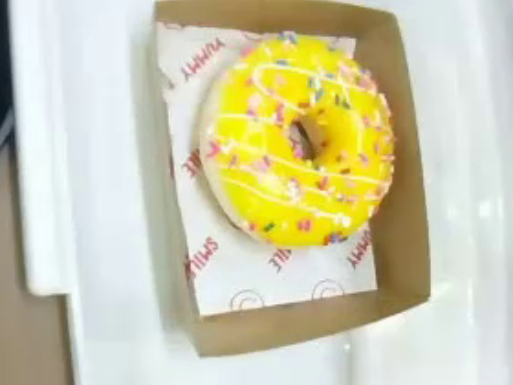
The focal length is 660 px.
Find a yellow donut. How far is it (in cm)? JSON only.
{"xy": [295, 121], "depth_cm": 27.4}
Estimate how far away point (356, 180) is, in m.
0.274
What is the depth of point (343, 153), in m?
0.276
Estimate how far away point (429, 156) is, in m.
0.346
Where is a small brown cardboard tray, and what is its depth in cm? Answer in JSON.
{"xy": [402, 219], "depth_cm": 30.4}
